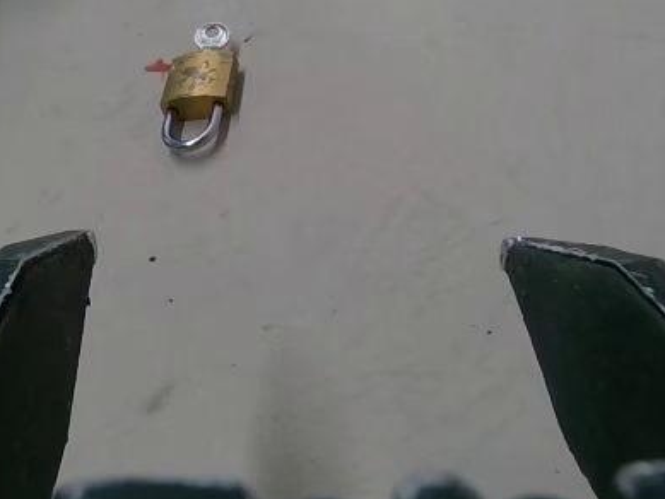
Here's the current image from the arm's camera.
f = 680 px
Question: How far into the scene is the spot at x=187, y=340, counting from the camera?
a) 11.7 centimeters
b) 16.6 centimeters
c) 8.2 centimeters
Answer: b

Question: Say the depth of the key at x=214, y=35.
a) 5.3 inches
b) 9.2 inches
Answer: b

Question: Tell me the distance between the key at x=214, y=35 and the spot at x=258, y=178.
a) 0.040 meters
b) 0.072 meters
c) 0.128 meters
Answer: b

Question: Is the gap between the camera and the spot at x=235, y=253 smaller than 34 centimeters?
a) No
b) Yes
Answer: b

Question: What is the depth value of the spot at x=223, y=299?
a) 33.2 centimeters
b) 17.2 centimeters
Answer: b

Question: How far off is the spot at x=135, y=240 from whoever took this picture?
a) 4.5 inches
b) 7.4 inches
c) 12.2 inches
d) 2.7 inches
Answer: b

